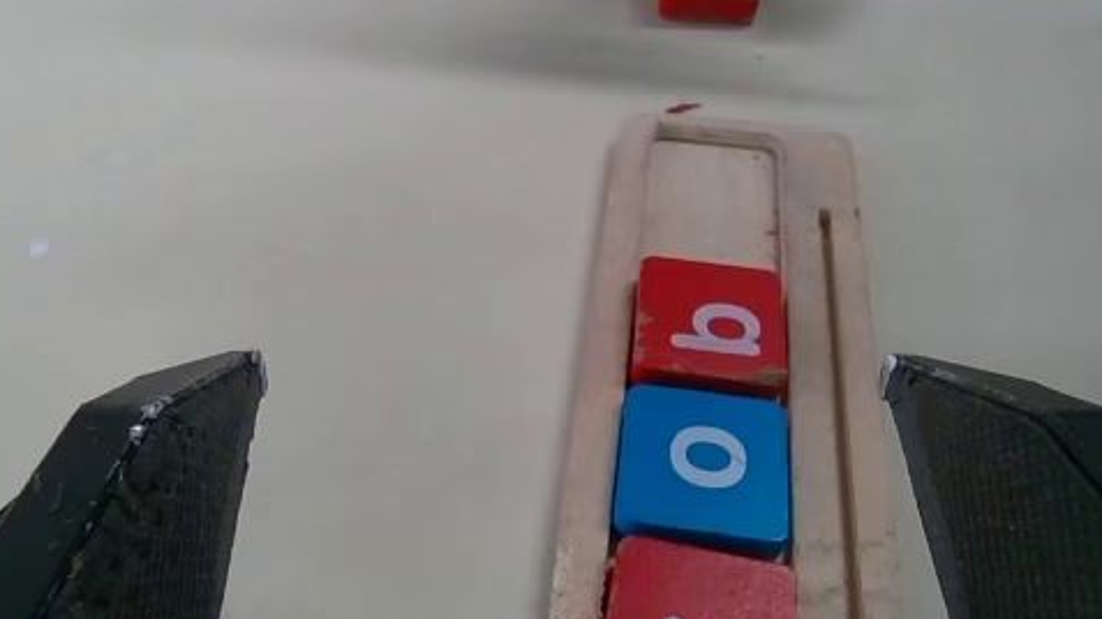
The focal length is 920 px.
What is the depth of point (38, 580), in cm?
6.0
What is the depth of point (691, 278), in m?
0.193
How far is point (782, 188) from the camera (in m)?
0.218
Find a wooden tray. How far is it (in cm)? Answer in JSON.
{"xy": [694, 188], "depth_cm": 22.3}
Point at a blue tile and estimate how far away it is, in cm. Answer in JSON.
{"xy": [705, 456], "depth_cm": 16.3}
